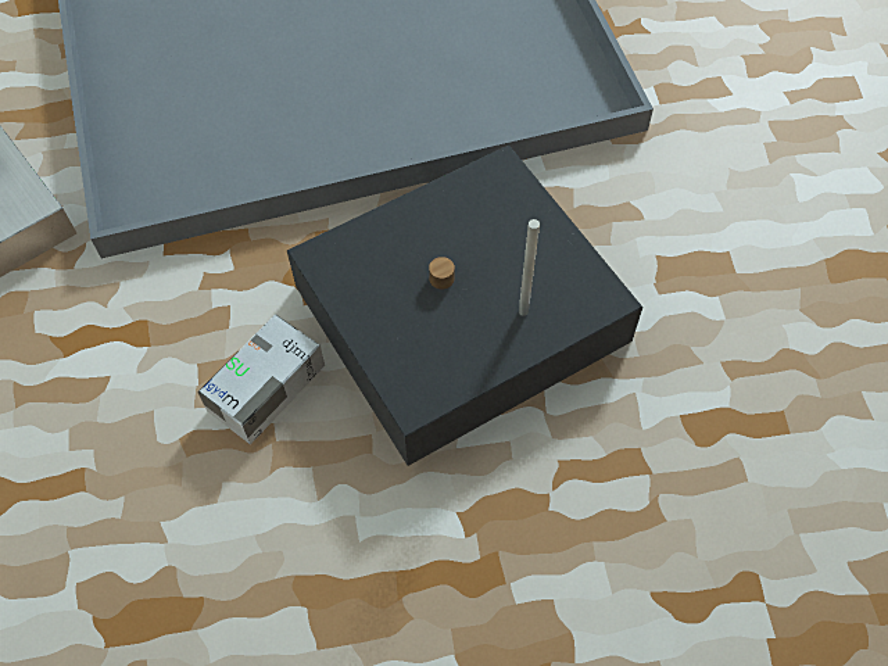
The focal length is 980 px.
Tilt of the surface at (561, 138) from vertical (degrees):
1
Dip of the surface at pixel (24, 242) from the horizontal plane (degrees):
90
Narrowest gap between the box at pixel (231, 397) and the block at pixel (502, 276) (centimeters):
0.8
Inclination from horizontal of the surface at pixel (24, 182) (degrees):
0
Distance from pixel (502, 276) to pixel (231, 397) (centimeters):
13.5
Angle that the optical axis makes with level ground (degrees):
60
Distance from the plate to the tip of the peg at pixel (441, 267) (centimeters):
0.9
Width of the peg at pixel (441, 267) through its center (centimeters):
1.1
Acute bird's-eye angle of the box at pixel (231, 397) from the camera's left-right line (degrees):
52
